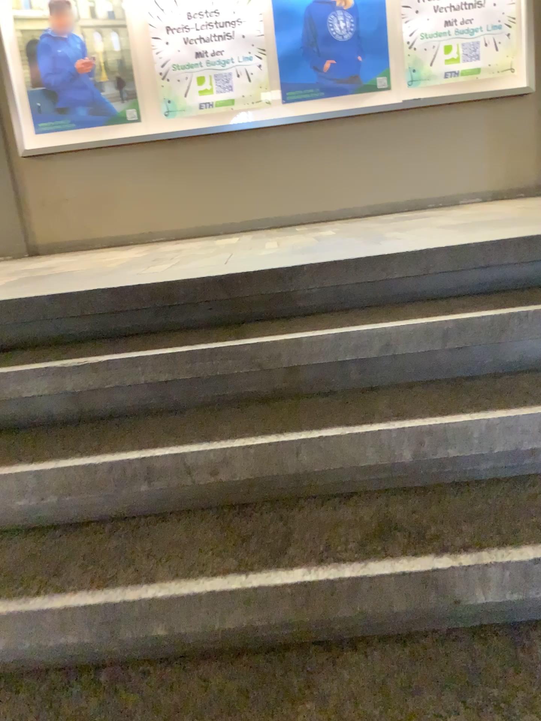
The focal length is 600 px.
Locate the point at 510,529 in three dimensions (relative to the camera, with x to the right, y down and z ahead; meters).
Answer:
(0.48, 0.35, 1.18)

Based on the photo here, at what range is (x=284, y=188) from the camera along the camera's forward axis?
15.8 feet

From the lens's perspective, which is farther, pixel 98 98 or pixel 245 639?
pixel 98 98

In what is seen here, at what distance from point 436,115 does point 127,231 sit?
2.62m

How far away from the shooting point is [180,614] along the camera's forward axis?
1120mm

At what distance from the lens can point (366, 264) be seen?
73.4 inches

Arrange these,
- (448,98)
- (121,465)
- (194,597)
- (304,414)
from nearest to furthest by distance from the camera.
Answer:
(194,597)
(121,465)
(304,414)
(448,98)

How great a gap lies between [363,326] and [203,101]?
3.61m

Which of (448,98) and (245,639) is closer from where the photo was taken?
(245,639)

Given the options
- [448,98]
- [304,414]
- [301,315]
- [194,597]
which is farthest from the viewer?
[448,98]

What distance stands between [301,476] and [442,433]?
1.09ft

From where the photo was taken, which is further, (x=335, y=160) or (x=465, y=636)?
(x=335, y=160)

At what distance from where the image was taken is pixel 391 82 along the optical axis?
14.9 ft

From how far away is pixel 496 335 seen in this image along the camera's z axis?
5.18 ft

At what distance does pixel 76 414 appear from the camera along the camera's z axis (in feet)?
5.34

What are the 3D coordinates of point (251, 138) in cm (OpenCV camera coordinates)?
(-14, -169, 471)

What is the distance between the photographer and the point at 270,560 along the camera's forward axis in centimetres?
117

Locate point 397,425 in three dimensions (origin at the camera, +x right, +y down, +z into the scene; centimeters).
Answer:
(29, 16, 134)

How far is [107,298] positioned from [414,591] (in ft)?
3.98

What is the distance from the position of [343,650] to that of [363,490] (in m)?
0.37

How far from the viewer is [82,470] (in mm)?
1369

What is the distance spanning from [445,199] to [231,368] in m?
3.71

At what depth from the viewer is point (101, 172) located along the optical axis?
4695mm
